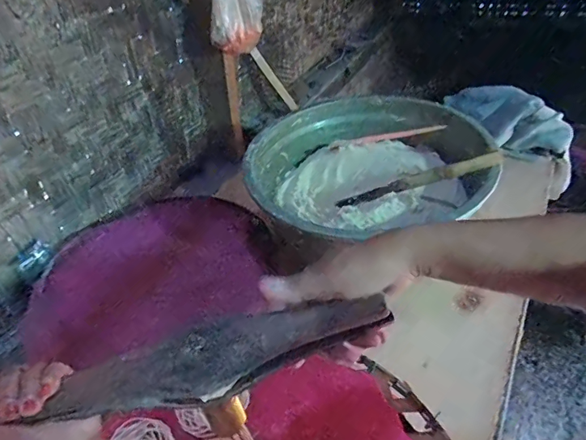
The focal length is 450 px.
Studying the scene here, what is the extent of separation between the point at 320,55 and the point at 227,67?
738mm

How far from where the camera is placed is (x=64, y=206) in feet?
3.058

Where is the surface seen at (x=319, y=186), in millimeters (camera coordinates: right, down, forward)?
(51, -63, 849)

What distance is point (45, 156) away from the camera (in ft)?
2.840

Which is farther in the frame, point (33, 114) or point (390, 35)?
point (390, 35)

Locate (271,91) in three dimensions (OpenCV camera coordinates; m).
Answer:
(-0.069, -0.404, 1.406)

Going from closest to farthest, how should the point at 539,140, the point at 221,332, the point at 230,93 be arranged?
the point at 221,332 → the point at 539,140 → the point at 230,93

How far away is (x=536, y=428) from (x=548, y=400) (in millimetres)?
121

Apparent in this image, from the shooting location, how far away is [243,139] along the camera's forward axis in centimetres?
127.1

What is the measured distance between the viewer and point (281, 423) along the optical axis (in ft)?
1.518

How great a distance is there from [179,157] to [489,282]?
0.978 meters

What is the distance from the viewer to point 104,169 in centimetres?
100.2

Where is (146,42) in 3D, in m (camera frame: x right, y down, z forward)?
(-0.333, -0.403, 1.016)

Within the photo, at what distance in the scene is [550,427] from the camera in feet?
4.707

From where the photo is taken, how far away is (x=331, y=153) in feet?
2.862

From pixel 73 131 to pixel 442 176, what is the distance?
72.2 cm

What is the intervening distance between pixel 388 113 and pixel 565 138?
36.9cm

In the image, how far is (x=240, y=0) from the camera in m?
1.021

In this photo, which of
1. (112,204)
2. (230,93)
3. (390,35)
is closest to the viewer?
(112,204)

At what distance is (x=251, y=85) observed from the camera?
138.1cm

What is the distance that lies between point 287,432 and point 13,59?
0.748m

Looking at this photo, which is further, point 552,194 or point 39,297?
point 552,194

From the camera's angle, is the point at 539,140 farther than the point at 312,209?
Yes
